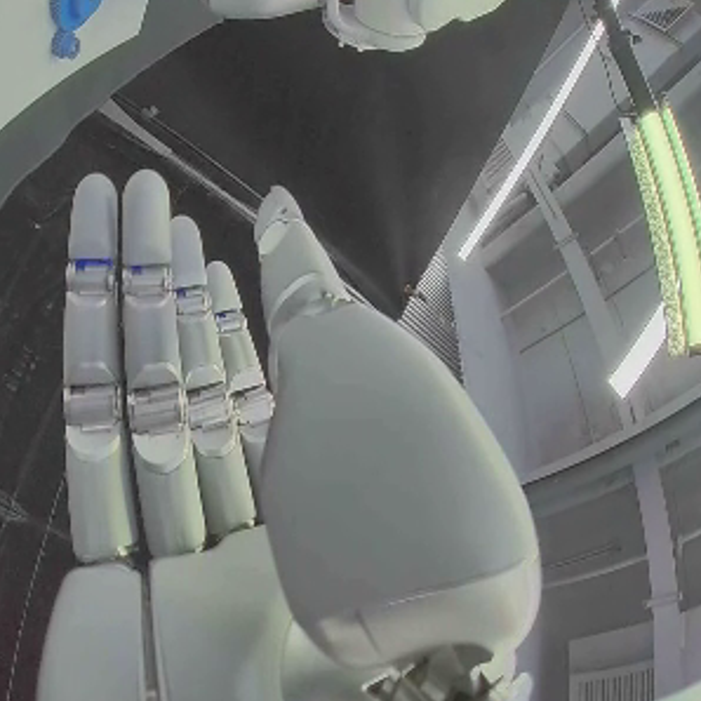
**Question:** distance from the spot at <372, 156> to the spot at <575, 408>, in meters? Digits only.
**Answer:** 2.13

**Question:** distance from the spot at <85, 50> to the spot at <596, 405>, in meters? Digits only.
**Answer:** 2.81

**Question:** distance from the spot at <551, 139> to the spot at <528, 198>, in meters? Digits only.
**Answer:** 0.64

**Question:** What distance separates the spot at <596, 405> from the camera, in meters? Digits only.
**Answer:** 1.98

**Question:** Work out how far the spot at <528, 198> is from the camera's viewpoint. Report lengths in meters. Digits only.
**Answer:** 2.76

**Question:** depth from camera for the spot at <379, 191>
Report lengths in meters. Digits only.
**Answer:** 1.23

**Question:** Tell me how far into the scene the spot at <85, 50> sits, measured from the camera. Report lengths in meters. Digits only.
**Answer:** 0.18

